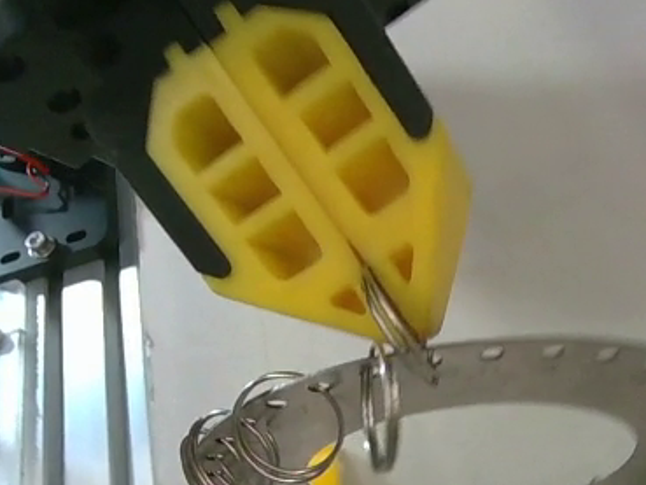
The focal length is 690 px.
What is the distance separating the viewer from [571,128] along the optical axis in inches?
13.06

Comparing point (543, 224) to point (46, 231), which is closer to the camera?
point (543, 224)

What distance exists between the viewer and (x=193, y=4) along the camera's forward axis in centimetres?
12.0

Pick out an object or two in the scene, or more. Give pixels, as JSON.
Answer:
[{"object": "keyring", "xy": [382, 407]}]

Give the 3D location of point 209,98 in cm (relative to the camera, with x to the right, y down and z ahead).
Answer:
(-1.9, -2.4, 12.3)

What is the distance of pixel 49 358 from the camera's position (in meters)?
0.335

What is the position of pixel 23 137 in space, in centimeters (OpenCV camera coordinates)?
(-5.9, -2.1, 14.7)

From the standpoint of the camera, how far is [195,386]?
30.6cm

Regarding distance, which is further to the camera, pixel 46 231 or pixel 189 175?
pixel 46 231

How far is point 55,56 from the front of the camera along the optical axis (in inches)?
5.22

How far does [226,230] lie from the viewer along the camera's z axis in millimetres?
125

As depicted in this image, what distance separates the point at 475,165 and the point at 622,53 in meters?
0.104

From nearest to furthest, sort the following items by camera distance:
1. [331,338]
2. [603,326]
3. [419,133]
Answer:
[419,133], [603,326], [331,338]

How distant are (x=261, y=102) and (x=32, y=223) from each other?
292 mm

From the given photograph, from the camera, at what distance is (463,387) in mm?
128

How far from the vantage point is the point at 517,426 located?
0.844 feet

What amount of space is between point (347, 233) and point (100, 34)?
5.7 centimetres

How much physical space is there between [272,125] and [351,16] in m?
0.022
